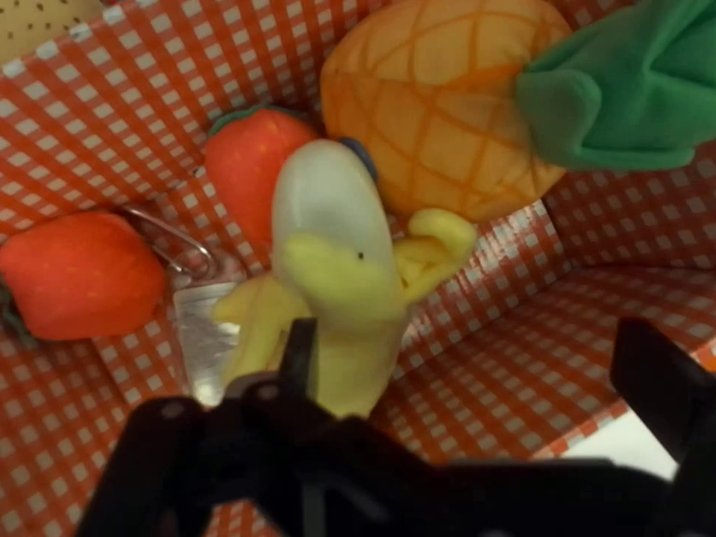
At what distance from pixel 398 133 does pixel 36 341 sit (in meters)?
0.163

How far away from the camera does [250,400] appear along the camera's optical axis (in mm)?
112

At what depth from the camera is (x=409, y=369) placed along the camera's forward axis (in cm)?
25.1

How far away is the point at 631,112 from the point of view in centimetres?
14.0

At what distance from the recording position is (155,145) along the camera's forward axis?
0.214 meters

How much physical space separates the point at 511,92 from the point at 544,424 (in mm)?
99

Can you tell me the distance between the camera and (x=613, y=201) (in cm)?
21.5

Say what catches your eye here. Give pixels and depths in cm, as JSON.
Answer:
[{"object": "pineapple", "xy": [447, 111], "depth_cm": 16.3}, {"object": "yellow plush toy", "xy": [338, 297], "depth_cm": 15.4}, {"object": "basket", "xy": [547, 351], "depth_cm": 20.4}]

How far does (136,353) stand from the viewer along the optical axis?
24.3 centimetres

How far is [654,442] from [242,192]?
0.220m

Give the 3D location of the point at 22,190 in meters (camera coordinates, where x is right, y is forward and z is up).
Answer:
(-0.120, 0.195, 0.028)

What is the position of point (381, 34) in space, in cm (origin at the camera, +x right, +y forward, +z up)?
(0.7, 17.3, 7.4)

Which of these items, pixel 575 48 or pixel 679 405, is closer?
pixel 679 405

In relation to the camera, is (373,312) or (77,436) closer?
(373,312)

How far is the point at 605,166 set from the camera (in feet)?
0.511

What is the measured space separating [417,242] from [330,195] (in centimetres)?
4.1

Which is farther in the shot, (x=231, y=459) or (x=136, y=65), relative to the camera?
(x=136, y=65)

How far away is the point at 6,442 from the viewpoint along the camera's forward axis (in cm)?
18.2
